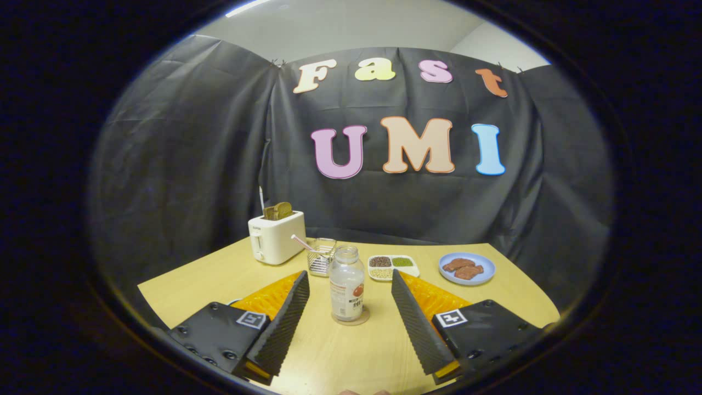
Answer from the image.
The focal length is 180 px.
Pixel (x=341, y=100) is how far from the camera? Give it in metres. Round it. It's 0.85 m away.
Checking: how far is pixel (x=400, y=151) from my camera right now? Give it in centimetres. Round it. The camera is 79 cm from pixel (x=400, y=151).
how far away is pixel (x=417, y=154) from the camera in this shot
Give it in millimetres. Looks like 767 mm.
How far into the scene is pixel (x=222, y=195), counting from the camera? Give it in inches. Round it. 31 in or so.
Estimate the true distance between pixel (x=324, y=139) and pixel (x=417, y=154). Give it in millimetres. Roughly 493 mm in a straight line.
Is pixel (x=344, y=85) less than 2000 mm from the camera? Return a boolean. true
